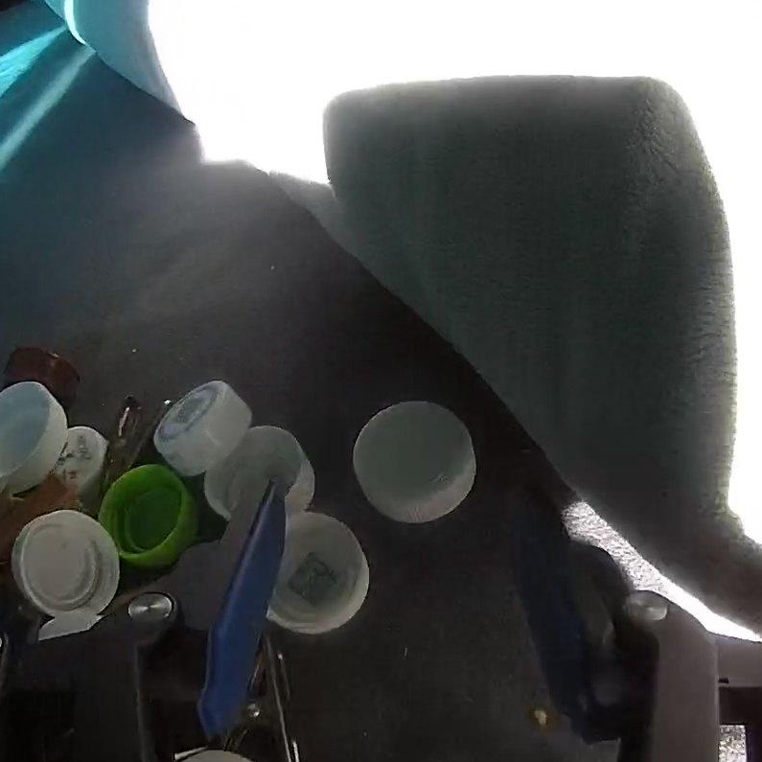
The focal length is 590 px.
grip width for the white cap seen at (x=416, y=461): 3.2cm
